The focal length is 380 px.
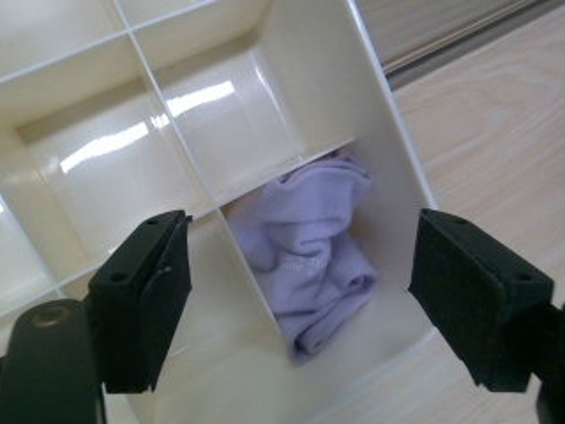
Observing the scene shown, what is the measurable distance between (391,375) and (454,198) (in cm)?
10.4

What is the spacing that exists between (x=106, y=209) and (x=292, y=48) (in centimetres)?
10.4

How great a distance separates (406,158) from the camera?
121mm

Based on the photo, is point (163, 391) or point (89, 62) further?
point (163, 391)

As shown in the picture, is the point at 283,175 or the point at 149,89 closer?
the point at 283,175

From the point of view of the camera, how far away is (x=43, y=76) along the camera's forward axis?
0.120m

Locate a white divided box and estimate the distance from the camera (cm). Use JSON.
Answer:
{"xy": [110, 159], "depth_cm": 16.3}

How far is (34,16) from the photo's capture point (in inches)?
6.02

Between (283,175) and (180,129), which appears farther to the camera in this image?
(180,129)

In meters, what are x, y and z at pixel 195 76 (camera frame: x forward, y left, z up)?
(0.172, 0.040, 0.061)

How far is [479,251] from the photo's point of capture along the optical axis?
78 millimetres

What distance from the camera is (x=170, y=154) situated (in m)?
0.171

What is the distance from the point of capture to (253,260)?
0.524 feet

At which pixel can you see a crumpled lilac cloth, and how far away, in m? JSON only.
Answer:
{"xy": [306, 257], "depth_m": 0.150}

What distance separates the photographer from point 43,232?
5.06 inches

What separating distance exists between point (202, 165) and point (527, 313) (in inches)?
5.46

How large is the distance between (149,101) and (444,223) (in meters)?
0.133

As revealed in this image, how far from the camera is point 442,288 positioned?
0.089 m

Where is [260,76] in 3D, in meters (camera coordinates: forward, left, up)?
(0.181, 0.011, 0.064)
